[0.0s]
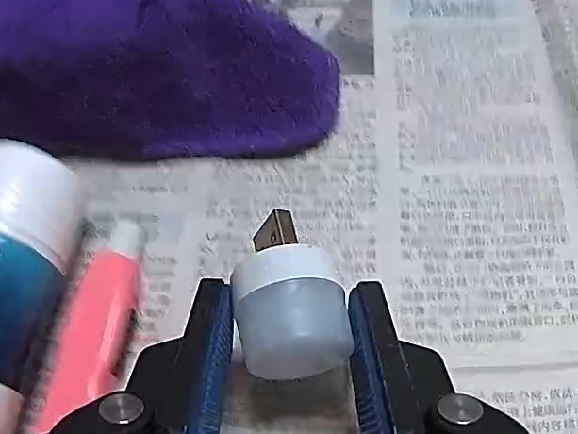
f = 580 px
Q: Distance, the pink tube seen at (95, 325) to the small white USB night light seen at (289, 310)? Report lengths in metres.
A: 0.058
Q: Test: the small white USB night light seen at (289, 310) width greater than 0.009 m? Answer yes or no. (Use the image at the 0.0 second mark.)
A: Yes
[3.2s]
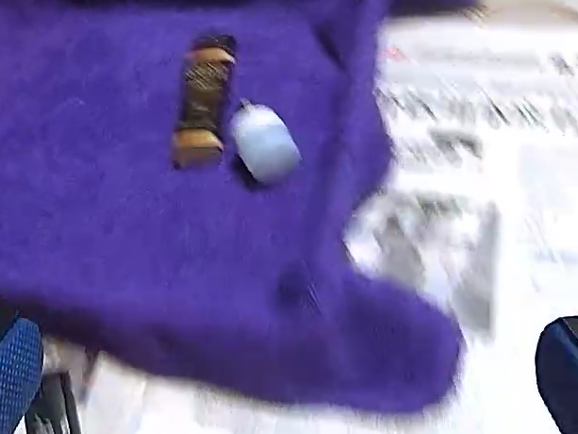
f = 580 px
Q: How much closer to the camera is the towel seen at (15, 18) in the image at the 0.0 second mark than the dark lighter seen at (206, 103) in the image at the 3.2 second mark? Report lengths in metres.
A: 0.042
